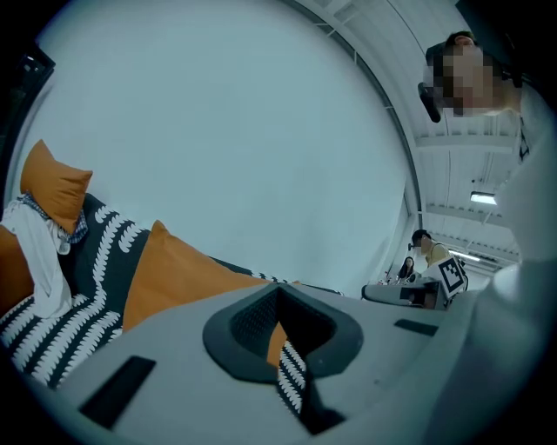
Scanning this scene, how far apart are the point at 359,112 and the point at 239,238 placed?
4.206ft

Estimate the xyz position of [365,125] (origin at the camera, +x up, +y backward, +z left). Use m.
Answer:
(0.803, -0.836, -0.739)

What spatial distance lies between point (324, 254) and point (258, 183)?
1.779ft

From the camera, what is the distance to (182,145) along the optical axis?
360mm

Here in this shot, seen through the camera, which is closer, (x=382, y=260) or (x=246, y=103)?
(x=246, y=103)

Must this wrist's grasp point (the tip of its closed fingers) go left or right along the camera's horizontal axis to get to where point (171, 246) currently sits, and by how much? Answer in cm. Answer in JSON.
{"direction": "left", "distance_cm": 24.4}

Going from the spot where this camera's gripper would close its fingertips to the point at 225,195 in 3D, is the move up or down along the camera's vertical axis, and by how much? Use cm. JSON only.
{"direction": "up", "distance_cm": 14.4}

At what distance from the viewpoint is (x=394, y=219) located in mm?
1325

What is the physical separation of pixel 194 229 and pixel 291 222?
40.0 centimetres

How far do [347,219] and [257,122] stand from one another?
2.492 feet

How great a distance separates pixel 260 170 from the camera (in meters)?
0.51

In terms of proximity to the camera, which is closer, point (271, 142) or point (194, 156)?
point (194, 156)

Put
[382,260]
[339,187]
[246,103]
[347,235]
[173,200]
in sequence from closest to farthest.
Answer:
[173,200] < [246,103] < [339,187] < [347,235] < [382,260]

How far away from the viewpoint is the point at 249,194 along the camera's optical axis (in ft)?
1.63

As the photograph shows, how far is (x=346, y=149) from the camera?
2.412 ft

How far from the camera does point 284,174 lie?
1.822ft

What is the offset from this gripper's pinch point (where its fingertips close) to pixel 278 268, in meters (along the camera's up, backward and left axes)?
(-0.172, -0.486, 0.009)

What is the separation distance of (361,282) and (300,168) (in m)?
1.21

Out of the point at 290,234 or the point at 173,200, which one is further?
the point at 290,234

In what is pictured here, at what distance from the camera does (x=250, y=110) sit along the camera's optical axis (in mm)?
446

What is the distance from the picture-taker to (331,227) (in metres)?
0.74

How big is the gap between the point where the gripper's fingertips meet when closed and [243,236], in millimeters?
420

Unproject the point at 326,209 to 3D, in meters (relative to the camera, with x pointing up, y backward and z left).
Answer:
(0.059, -0.701, -0.270)

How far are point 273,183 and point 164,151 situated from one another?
43.0 centimetres

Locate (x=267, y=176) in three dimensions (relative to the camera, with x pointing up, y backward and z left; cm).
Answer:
(18.0, -52.2, 4.3)

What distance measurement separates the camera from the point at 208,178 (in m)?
0.42

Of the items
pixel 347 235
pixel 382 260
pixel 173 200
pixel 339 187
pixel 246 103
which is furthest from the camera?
pixel 382 260
